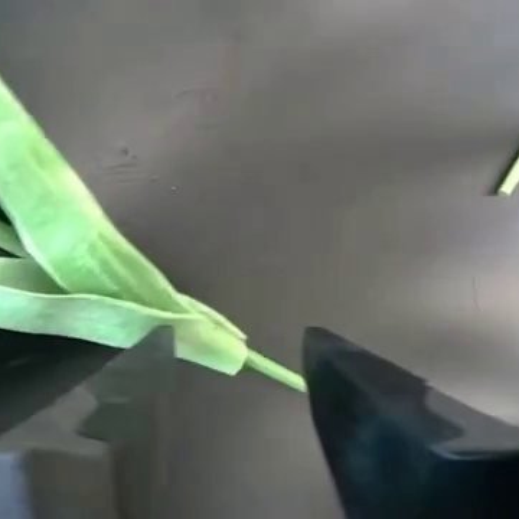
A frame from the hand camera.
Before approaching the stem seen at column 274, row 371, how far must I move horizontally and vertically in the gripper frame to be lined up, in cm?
right by 1.4 centimeters, then down by 2.7 centimeters
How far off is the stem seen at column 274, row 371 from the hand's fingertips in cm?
4.3 centimeters
